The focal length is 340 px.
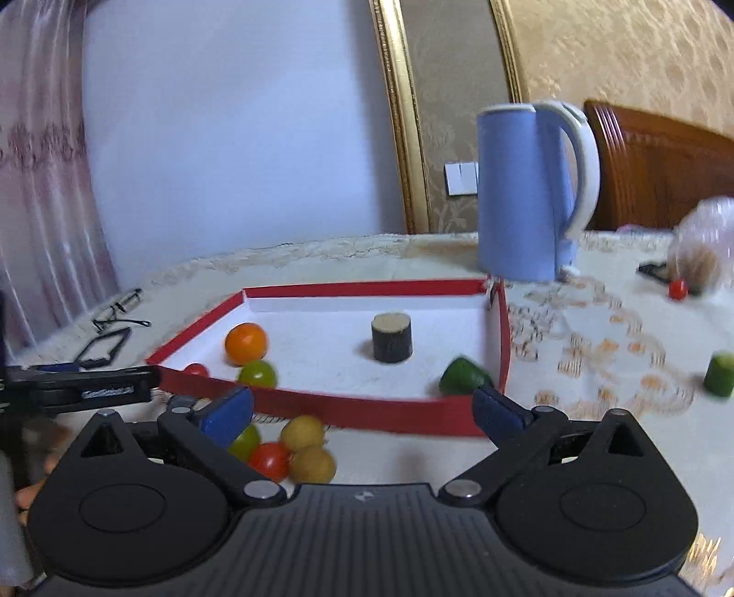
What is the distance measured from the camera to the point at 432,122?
848 millimetres

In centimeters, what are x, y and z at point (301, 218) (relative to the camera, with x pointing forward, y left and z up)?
(107.3, 19.5, 28.5)

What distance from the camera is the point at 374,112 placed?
3.043 feet

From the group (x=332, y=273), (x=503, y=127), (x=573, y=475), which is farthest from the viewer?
(x=332, y=273)

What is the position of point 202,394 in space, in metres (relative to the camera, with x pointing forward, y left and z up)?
(0.265, 0.135, -0.074)

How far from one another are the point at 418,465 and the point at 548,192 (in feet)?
1.163

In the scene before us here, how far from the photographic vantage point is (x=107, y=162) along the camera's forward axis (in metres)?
1.018

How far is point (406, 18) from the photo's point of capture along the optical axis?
28.69 inches

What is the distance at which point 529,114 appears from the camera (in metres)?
0.336

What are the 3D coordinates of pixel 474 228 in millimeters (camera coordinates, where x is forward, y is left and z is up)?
(951, -327, 230)

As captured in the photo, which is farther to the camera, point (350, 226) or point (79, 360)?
point (350, 226)

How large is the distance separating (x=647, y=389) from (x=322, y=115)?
3.455 feet

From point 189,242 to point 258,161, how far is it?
39.2cm

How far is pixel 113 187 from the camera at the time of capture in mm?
1059

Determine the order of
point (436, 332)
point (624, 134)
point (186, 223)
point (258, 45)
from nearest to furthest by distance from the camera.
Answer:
point (436, 332), point (624, 134), point (258, 45), point (186, 223)

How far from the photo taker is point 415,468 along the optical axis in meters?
0.187

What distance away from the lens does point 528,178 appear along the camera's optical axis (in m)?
0.368

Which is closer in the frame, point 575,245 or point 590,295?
point 590,295

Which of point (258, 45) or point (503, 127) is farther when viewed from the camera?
point (258, 45)

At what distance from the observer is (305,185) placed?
1.031 meters

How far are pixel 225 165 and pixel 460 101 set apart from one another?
30.21 inches

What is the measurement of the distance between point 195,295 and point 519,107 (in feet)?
1.942

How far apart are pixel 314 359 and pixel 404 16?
0.991m
